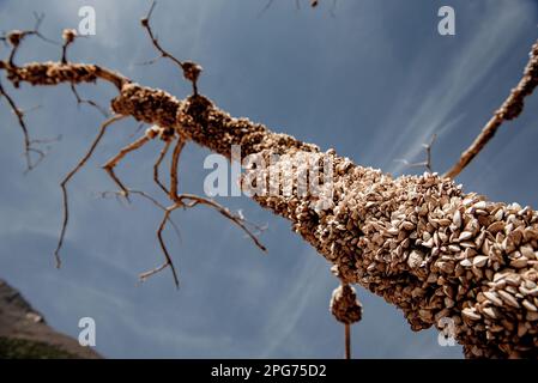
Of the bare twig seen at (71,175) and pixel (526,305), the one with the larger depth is the bare twig seen at (71,175).
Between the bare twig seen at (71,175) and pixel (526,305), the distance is 0.502 m.
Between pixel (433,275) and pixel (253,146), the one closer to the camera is pixel (433,275).
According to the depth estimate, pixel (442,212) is 0.263 m from the camera.
